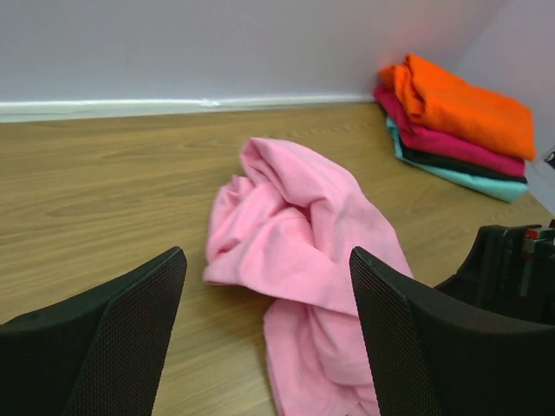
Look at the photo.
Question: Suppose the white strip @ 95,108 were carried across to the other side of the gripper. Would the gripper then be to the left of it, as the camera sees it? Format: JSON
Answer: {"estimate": "yes"}

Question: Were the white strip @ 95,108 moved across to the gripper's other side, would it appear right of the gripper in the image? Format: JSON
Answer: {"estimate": "yes"}

